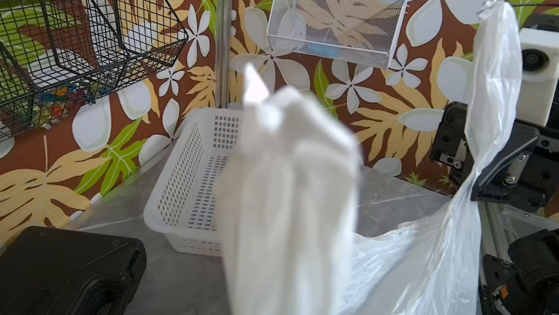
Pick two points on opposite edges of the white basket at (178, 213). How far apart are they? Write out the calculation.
True size ≈ 31.5 cm
Edges: (179, 251), (201, 108)
Apparent size = √((201 − 179)² + (251 − 108)²) = 145 px
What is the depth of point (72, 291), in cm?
38.3
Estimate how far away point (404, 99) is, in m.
0.71
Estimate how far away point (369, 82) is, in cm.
73.4
